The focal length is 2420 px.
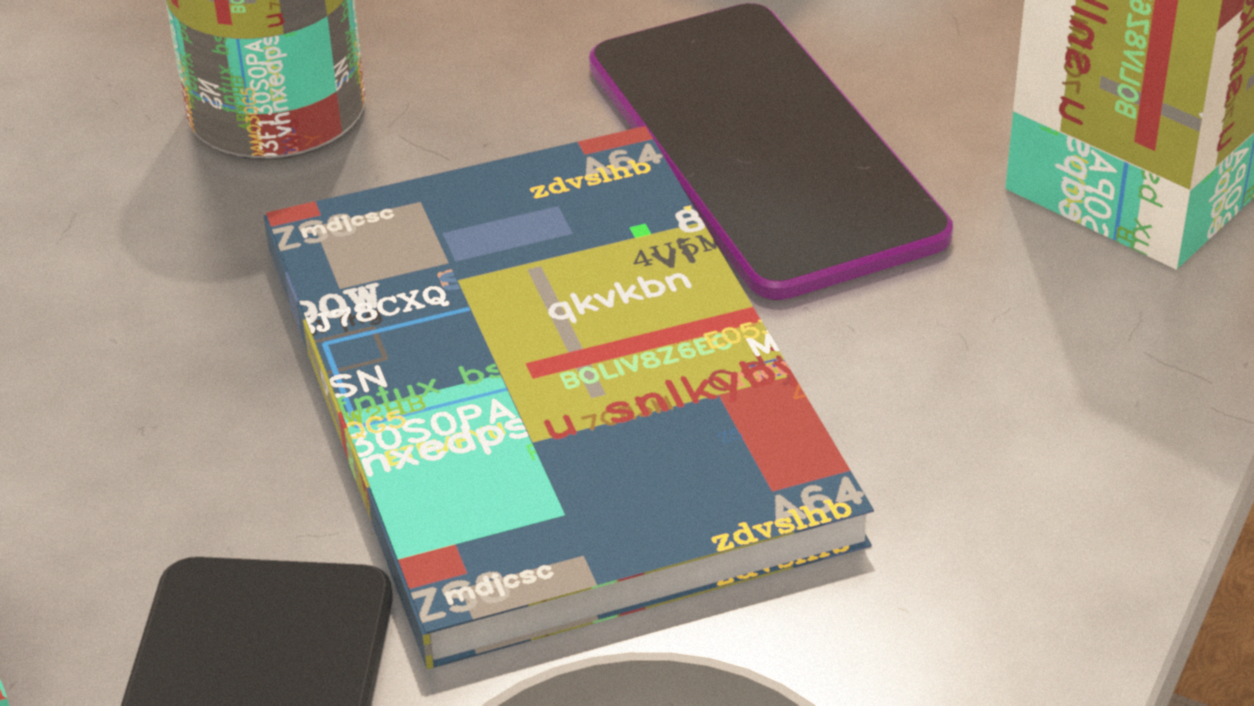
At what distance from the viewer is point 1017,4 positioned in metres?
0.939

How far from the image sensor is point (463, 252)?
0.810 m

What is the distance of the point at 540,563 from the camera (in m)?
0.703

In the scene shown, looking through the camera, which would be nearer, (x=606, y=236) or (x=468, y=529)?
(x=468, y=529)

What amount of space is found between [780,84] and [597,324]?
15.5cm

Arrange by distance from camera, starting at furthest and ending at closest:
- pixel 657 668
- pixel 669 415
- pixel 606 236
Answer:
pixel 606 236, pixel 669 415, pixel 657 668

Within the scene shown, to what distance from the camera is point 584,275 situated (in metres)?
0.799

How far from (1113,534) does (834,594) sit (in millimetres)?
88

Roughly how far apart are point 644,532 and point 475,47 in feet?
0.922

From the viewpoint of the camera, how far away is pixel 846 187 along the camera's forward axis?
843mm

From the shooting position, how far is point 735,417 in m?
0.747

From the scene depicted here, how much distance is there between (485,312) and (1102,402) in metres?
0.200

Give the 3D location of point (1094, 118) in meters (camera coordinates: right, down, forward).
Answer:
(0.156, -0.078, 0.807)

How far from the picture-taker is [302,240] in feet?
2.677

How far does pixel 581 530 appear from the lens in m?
0.713

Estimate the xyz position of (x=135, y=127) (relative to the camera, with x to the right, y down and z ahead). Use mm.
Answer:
(-181, -83, 893)

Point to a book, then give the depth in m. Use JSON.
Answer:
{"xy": [556, 395], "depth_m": 0.756}

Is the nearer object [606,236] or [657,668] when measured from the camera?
[657,668]
